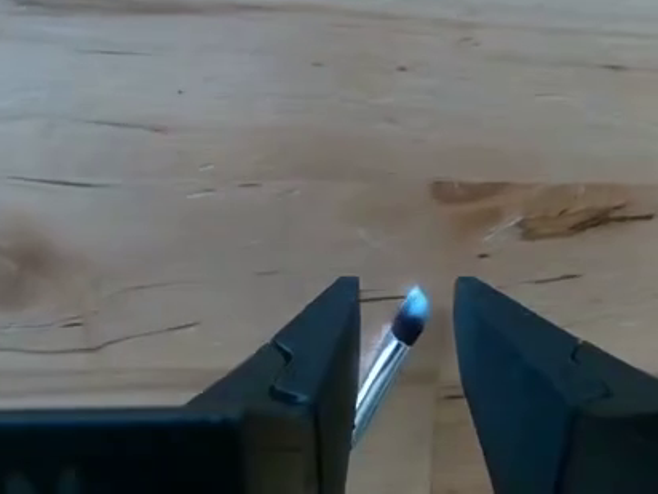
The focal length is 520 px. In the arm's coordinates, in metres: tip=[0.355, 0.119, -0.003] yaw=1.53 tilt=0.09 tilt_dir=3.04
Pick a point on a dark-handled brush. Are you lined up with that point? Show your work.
Dark-handled brush: at (388, 350)
Going straight down, the gripper lands at: (411, 290)
Error right in the picture ~ -0.005 m
Error up in the picture ~ -0.013 m
Picture right, in the arm's axes = (cos(yaw), sin(yaw)) = (cos(1.53), sin(1.53)) = (0.041, 0.999)
Picture up, in the arm's axes = (-sin(yaw), cos(yaw)) = (-0.999, 0.041)
Move = error right * picture right + error up * picture up = -0.005 * (0.041, 0.999) + (-0.013) * (-0.999, 0.041) = (0.013, -0.006) m
Goal = tip + move = (0.355, 0.119) + (0.013, -0.006) = (0.368, 0.113) m
Length of the move = sqrt(0.013**2 + (-0.006)**2) = 0.014 m
Lined up (within 0.02 m)? 0.014 < 0.02, so yes
